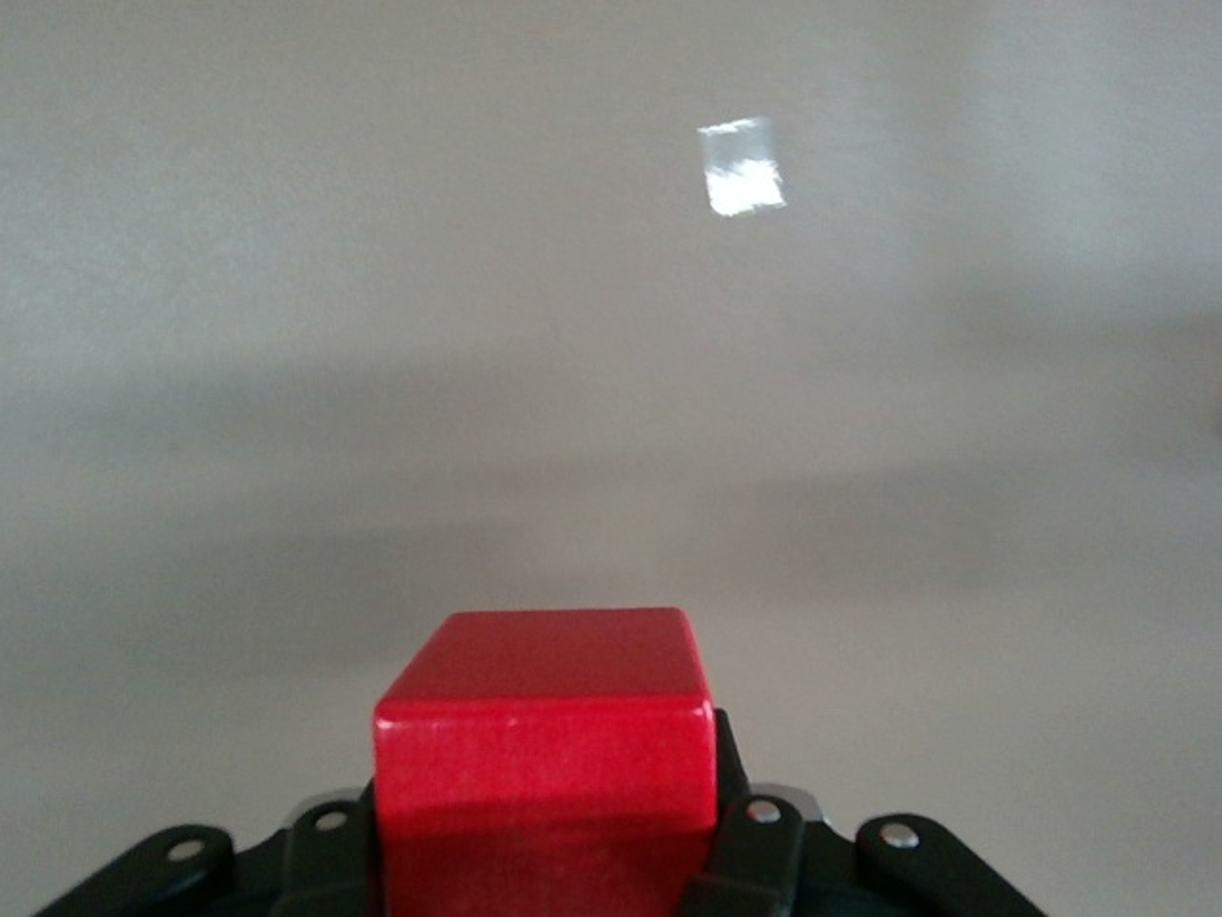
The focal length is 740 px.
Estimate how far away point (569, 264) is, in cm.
26.7
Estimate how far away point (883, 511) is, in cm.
29.4
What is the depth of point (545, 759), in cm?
10.7
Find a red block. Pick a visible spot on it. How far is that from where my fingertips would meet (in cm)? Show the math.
Where the fingertips would meet: pixel (570, 746), depth: about 16.4 cm
Red block: pixel (545, 740), depth: about 10.7 cm
Forward = object depth - fingertip depth = 10.7 - 16.4 = -5.7 cm
Right of the fingertips: about 0.0 cm
Down from the fingertips: about -2.3 cm
Distance = sqrt(forward^2 + right^2 + down^2) = sqrt((-5.7)^2 + 0.0^2 + (-2.3)^2) = 6.1 cm
